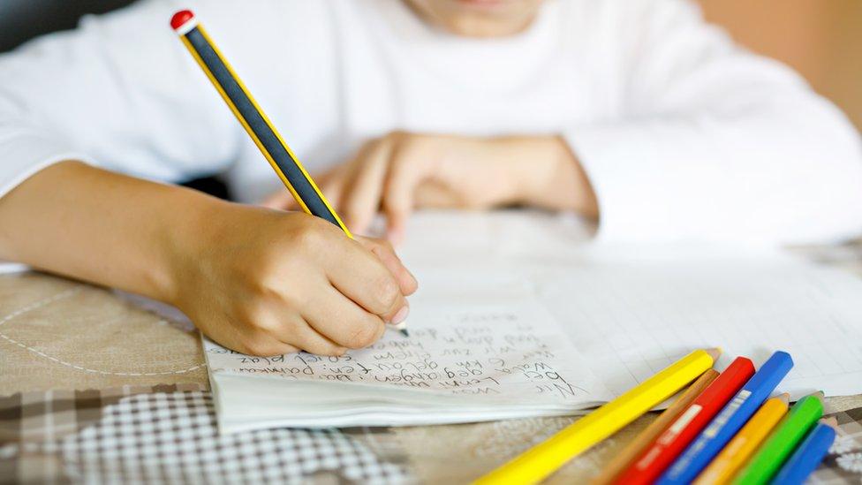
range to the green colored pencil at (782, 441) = 387 millimetres
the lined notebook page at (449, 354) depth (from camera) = 456 millimetres
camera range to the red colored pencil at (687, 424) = 387 millimetres
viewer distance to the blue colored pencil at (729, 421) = 391 millimetres
